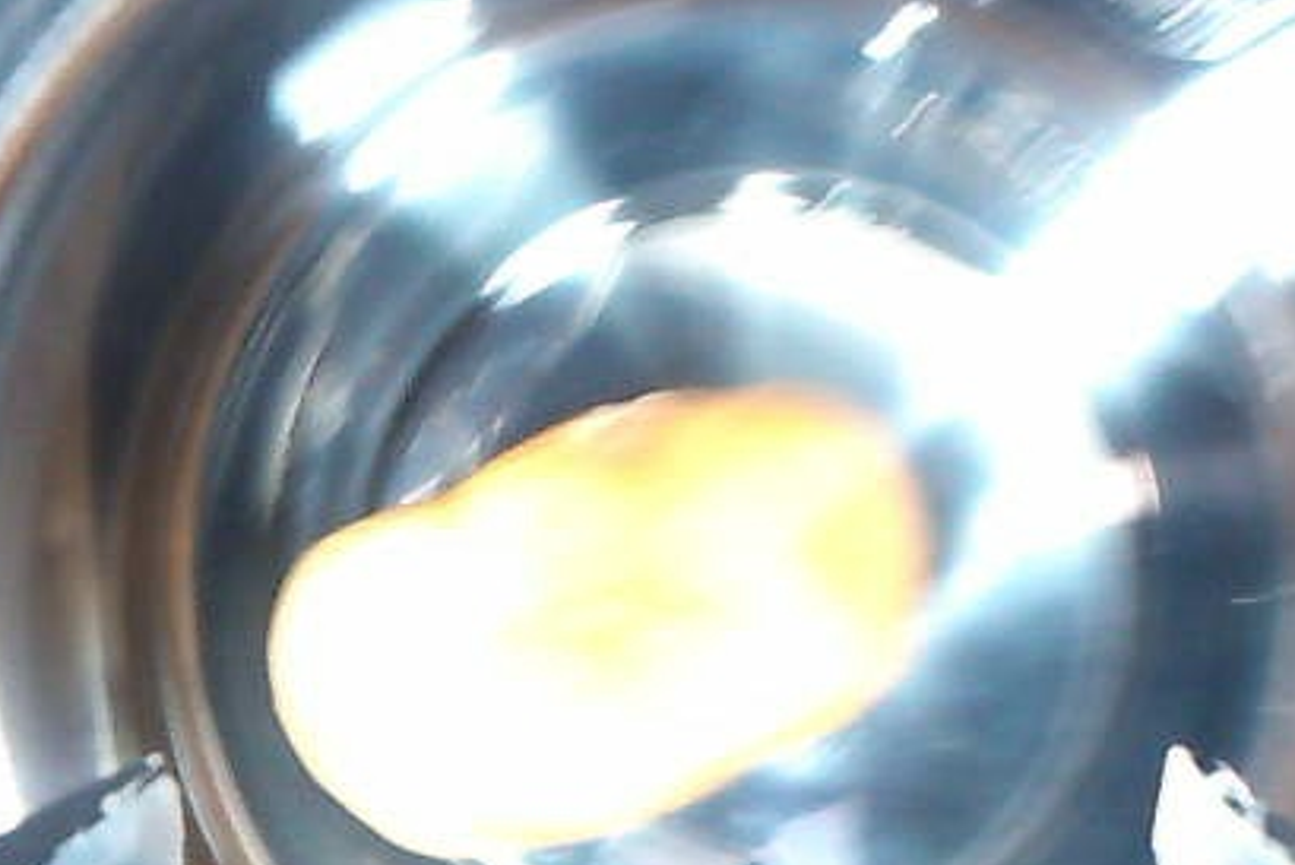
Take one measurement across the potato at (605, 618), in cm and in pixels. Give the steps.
True size ≈ 5.3 cm
Edges: (523, 445), (692, 799)
Size in the image = √((692 - 523)² + (799 - 445)²) = 392 px
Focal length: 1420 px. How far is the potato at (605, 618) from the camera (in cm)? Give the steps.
Distance from the camera = focal length · true size / size in the image = 1420 · 5.3 / 392 = 19.2 cm
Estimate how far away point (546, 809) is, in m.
0.185
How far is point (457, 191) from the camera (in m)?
0.223
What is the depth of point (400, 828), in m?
0.187
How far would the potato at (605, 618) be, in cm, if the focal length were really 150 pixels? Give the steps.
Distance from the camera = focal length · true size / size in the image = 150 · 5.3 / 392 = 2.0 cm
